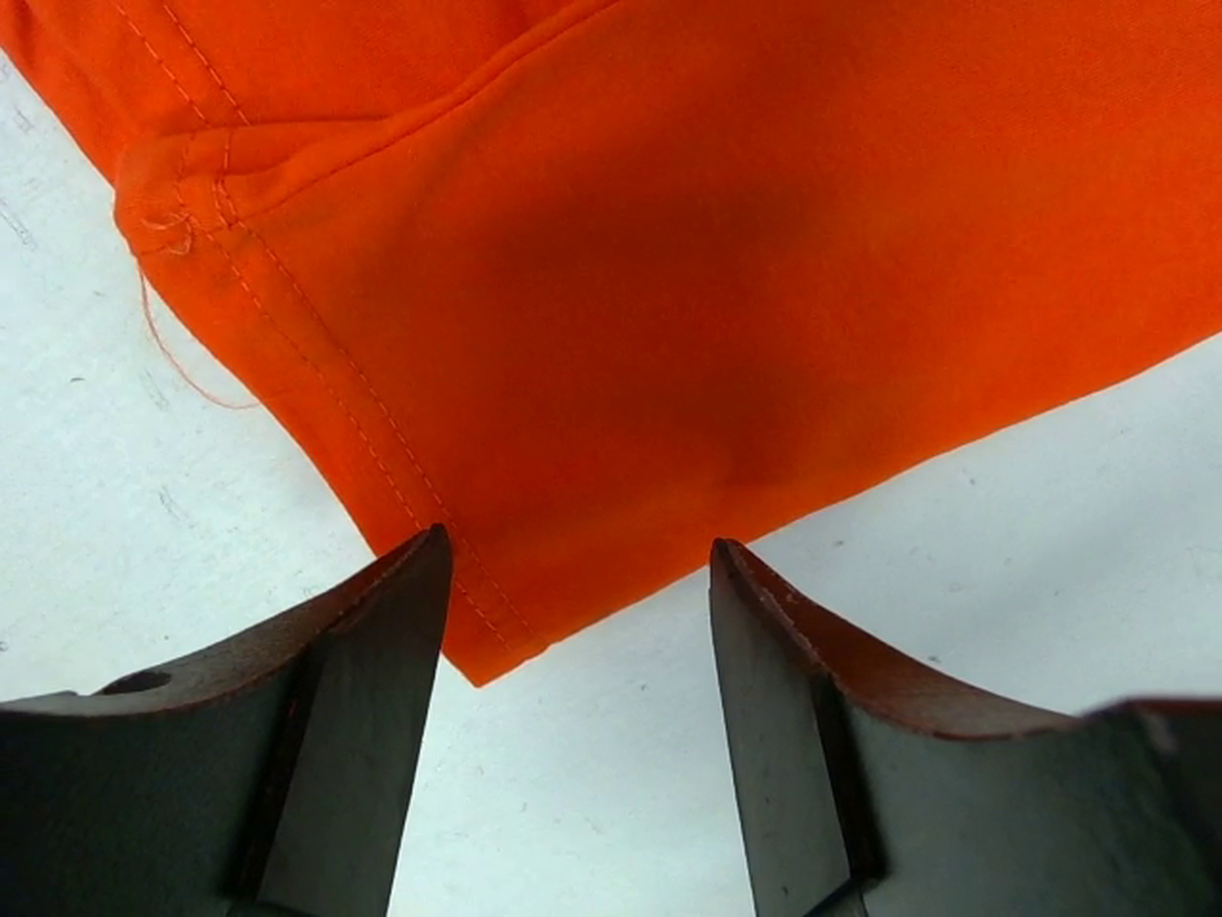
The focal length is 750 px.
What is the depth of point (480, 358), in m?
0.15
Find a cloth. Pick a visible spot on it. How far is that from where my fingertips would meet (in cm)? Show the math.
Where the fingertips would meet: pixel (578, 552), depth ≈ 14.9 cm
Cloth: pixel (600, 285), depth ≈ 14.3 cm
Forward = object depth − fingertip depth = 14.3 − 14.9 = -0.6 cm
Right of the fingertips ≈ 0.4 cm
Down from the fingertips ≈ -5.2 cm
Total distance = √(forward² + right² + down²) = √((-0.6)² + 0.4² + (-5.2)²) = 5.2 cm
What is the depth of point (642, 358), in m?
0.15
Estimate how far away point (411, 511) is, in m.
0.16
